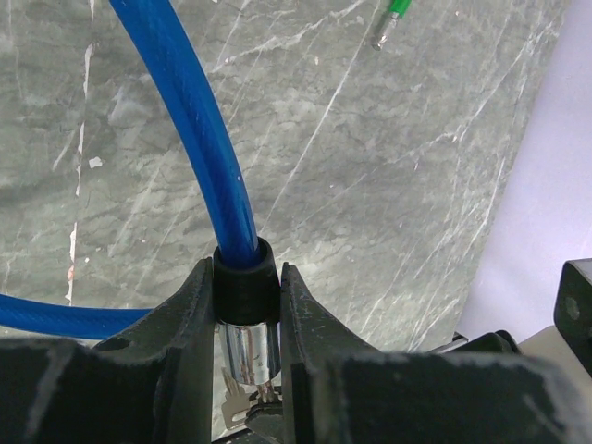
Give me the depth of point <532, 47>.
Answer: 53.4 centimeters
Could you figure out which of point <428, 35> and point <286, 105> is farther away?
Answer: point <428, 35>
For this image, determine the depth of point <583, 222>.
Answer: 60.1 centimeters
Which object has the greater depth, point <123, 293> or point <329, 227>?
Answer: point <329, 227>
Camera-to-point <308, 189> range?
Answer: 34.5 centimeters
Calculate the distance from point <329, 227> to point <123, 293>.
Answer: 19.4 centimeters
